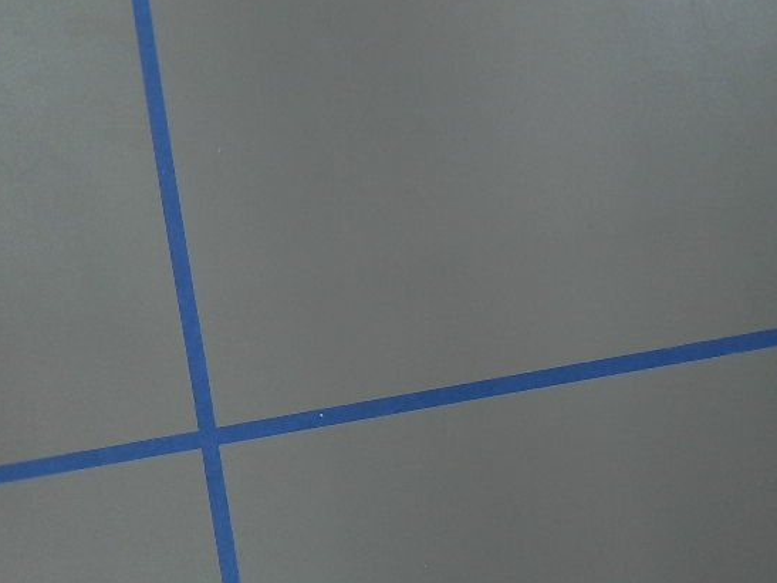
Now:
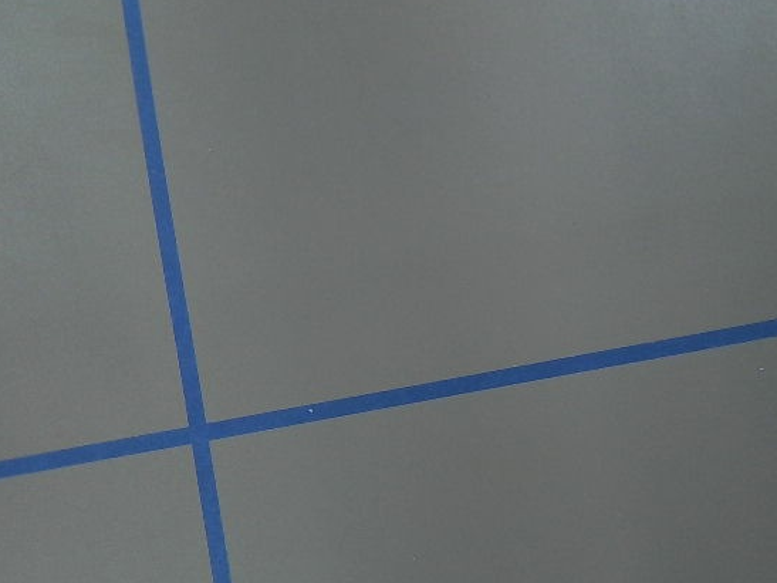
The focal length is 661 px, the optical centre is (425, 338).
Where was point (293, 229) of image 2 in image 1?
[304, 231]
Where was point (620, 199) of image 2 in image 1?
[637, 202]
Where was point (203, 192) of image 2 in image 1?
[214, 193]
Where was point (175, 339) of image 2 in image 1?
[185, 342]
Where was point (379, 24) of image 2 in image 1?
[393, 22]
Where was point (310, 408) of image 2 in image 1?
[321, 413]
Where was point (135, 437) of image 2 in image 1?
[144, 441]
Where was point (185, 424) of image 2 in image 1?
[194, 428]
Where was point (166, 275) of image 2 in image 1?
[176, 277]
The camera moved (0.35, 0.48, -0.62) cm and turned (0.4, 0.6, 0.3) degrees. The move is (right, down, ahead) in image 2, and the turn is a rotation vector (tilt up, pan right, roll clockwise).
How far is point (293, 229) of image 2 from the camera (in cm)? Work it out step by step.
Match in image 1: (304, 231)
Lens distortion: small
With the camera's turn undone = (304, 231) rotated by (-0.4, -0.6, -0.3) degrees = (296, 236)
Shift in y = 236 − 229 = 7 px, too small to triangulate
Depth ≈ 38.6 cm
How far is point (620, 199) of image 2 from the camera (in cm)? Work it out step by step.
Match in image 1: (637, 202)
Lens distortion: small
With the camera's turn undone = (637, 202) rotated by (-0.4, -0.6, -0.3) degrees = (628, 206)
Shift in x = 628 − 620 = 8 px, too small to triangulate
Depth ≈ 38.9 cm
